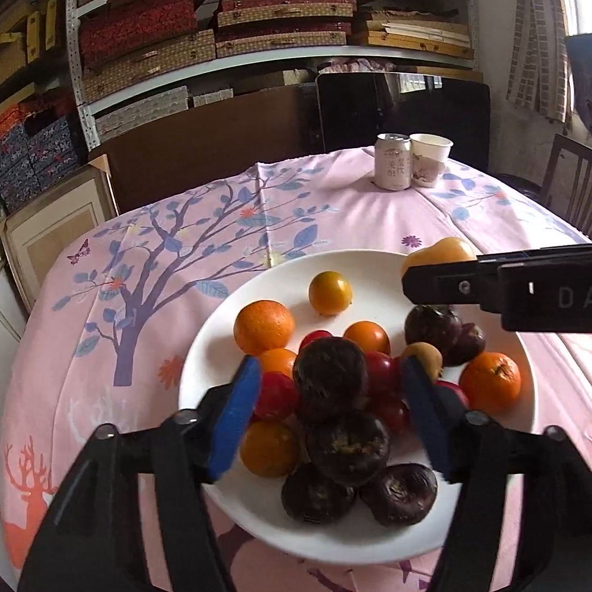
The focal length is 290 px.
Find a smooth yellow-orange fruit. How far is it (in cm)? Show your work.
Pixel: (330, 294)
Endpoints: (317, 274), (341, 312)
Span in the image = √((341 − 317)² + (312 − 274)²) = 45 px
Actual span ≈ 3.7 cm
Depth = focal length × actual span / span in the image = 290 × 3.7 / 45 = 23.8 cm
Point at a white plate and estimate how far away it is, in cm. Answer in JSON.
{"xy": [246, 497], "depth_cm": 13.7}
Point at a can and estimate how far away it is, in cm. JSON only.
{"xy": [393, 147], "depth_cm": 41.8}
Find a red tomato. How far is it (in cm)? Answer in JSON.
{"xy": [278, 396], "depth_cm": 15.7}
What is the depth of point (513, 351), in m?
0.190
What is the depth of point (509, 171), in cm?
128.4
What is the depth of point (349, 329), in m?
0.208
